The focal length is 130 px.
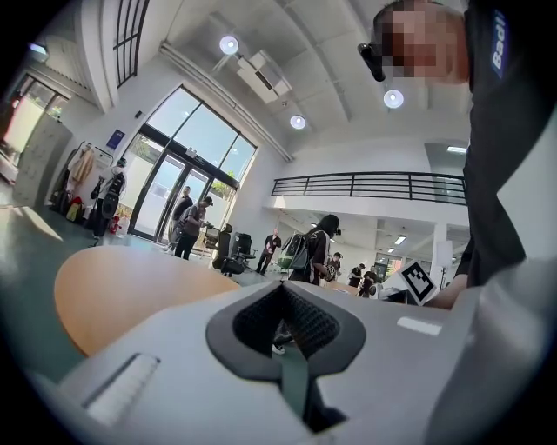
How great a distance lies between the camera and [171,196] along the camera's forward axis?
2.879m

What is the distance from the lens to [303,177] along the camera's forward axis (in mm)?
4420

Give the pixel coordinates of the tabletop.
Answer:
[123,291]

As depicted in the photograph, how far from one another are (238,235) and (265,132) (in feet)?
12.090

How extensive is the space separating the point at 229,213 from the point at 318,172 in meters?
3.202

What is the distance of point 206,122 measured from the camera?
10.577 feet

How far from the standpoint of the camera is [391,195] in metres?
2.651

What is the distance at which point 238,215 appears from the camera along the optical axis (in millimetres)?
4185

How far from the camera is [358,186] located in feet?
10.571

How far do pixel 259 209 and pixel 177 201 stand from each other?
271.4 cm

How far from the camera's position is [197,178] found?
3.359 meters

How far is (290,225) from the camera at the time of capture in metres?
6.010

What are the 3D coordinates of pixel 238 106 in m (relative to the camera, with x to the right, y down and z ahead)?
(-1.363, -3.628, 3.298)

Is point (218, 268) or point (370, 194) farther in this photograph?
point (370, 194)

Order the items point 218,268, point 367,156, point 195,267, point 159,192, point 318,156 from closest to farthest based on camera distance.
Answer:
1. point 195,267
2. point 218,268
3. point 159,192
4. point 367,156
5. point 318,156

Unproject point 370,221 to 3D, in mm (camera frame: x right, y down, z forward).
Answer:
(2363, 34, 3081)

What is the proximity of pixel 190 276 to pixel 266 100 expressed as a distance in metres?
4.873
